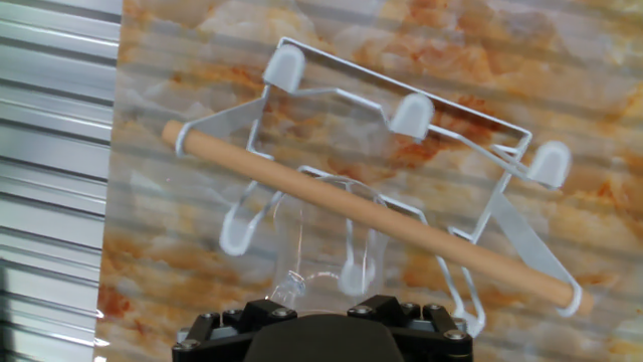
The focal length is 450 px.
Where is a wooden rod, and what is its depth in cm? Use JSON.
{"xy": [363, 210], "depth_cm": 24.8}
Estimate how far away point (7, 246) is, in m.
0.503
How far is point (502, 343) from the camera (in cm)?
47.2
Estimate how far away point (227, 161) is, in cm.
24.9
